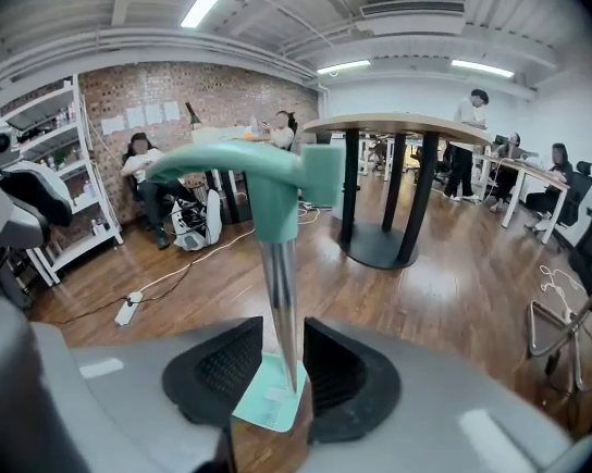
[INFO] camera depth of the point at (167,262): 1008 millimetres
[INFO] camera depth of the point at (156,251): 1140 millimetres
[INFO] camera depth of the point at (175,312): 662 millimetres
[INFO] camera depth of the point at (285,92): 3277 millimetres
